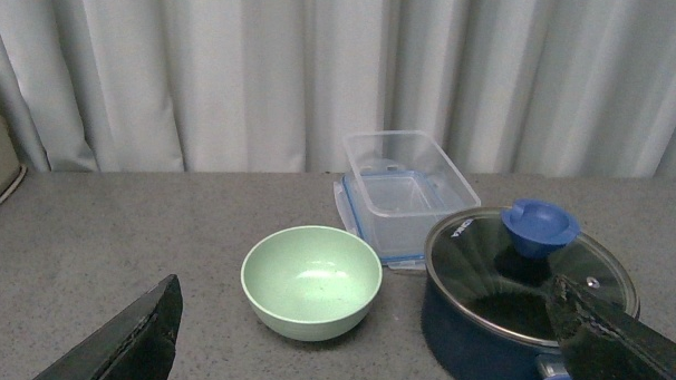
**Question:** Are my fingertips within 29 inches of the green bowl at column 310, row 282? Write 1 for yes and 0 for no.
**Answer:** 1

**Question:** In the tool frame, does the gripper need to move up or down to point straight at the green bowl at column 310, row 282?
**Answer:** down

